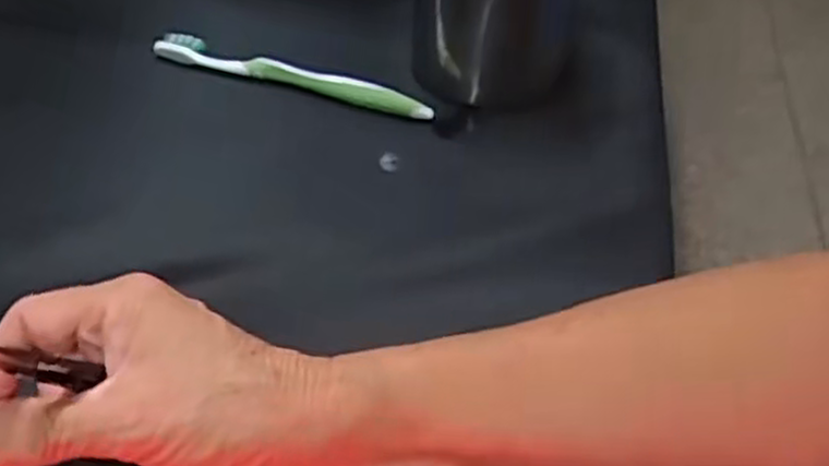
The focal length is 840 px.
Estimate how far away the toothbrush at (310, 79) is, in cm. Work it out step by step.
Edges: (155, 43), (435, 113)
Actual span across the view ~ 18.3 cm
Span in the image = sqrt((435 - 155)**2 + (113 - 43)**2) = 289 px
Distance = focal length * actual span / span in the image = 840 * 18.3 / 289 = 53.2 cm
